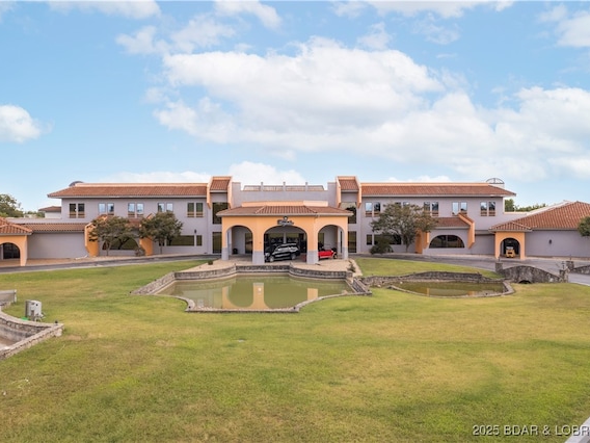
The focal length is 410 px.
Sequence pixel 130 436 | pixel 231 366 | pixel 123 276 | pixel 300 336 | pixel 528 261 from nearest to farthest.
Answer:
pixel 130 436
pixel 231 366
pixel 300 336
pixel 123 276
pixel 528 261

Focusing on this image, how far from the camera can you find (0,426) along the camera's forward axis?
6677mm

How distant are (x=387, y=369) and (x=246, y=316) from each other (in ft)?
23.0

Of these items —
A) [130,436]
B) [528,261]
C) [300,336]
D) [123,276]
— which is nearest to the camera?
[130,436]

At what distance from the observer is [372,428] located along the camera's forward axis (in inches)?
257

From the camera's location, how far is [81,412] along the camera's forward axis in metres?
7.05

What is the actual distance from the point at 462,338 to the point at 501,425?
5189 millimetres

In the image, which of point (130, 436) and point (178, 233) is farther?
point (178, 233)

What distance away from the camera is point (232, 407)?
7.23 metres

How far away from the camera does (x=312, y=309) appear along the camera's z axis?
16073 millimetres

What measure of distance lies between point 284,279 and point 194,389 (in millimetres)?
20255

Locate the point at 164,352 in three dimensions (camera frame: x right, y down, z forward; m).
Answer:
(-3.23, 3.23, 10.16)

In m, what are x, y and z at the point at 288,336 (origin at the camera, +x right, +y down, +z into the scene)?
(-0.19, 3.28, 11.76)

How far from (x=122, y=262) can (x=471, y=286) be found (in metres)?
26.3

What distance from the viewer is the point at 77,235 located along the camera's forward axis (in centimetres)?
3745

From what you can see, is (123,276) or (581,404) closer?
(581,404)

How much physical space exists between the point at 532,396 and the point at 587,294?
14139mm

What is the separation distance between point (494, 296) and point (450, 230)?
2227 cm

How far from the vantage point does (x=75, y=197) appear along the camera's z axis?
3984 centimetres

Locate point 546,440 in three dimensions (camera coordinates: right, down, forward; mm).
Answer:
(3784, 3287, 6252)

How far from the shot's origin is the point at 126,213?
4084 cm

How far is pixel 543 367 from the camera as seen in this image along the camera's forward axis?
9129 millimetres

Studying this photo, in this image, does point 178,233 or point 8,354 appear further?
point 178,233
